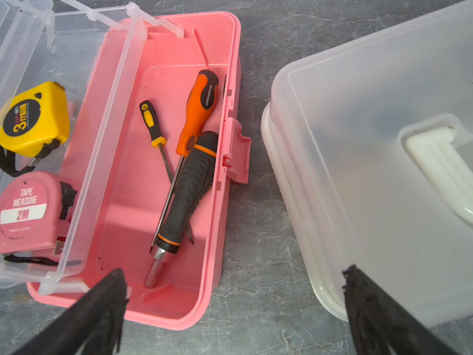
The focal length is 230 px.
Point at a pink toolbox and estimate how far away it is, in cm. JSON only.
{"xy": [205, 27], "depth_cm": 26.0}
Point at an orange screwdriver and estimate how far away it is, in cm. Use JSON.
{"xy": [200, 103], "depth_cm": 26.3}
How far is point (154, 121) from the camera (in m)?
0.29
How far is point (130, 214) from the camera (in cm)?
26.3
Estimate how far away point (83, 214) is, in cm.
17.8
